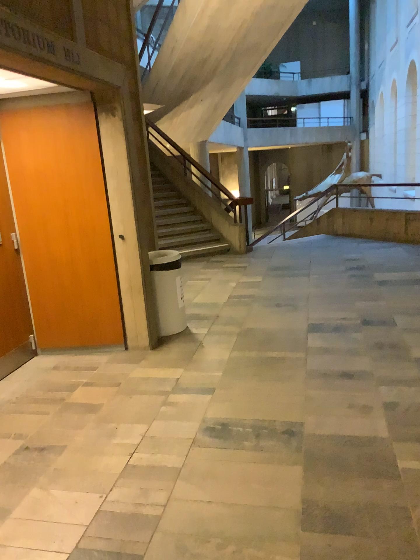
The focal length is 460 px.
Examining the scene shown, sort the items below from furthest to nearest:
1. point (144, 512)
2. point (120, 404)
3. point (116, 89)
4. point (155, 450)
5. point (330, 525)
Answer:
point (116, 89), point (120, 404), point (155, 450), point (144, 512), point (330, 525)

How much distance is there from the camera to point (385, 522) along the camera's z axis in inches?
74.6

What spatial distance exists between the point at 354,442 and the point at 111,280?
2282mm

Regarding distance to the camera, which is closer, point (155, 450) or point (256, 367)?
point (155, 450)

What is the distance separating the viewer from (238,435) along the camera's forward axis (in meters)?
2.59

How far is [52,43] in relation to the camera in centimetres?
262

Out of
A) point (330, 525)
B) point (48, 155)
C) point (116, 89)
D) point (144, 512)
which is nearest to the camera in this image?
point (330, 525)

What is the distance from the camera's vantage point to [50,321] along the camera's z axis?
398 centimetres

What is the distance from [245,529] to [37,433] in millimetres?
1463

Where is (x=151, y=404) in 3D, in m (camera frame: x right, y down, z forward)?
(-0.38, 0.85, 3.01)

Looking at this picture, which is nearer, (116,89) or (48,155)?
(116,89)

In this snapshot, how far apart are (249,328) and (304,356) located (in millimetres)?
783

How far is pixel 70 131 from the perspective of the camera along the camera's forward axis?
142 inches

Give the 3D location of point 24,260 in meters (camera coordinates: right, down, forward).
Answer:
(-1.54, -0.11, 3.85)

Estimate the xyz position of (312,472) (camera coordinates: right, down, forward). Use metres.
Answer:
(0.50, 0.96, 2.23)

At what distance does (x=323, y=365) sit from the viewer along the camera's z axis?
132 inches

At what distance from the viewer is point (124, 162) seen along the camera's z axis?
3613mm

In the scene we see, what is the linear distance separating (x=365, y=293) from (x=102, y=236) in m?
2.78

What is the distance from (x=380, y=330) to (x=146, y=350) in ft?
6.49

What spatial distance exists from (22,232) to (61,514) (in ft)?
7.82

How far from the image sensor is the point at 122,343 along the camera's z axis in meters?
3.98

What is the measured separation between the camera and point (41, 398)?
3215 mm

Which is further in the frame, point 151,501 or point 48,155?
point 48,155
